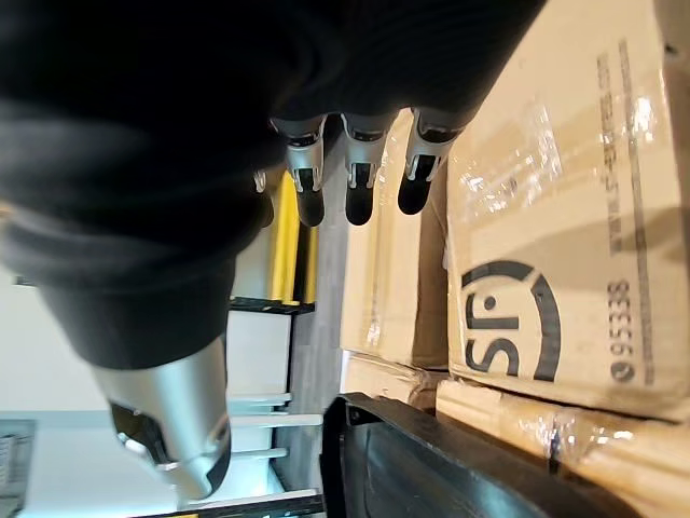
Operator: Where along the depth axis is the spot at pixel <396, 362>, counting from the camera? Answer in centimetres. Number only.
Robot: 34.3
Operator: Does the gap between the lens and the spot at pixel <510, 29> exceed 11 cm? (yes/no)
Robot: no
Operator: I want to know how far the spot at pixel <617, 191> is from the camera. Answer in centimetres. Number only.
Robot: 15.9
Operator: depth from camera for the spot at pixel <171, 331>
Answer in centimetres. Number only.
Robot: 6.7
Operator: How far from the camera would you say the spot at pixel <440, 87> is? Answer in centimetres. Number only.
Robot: 7.3
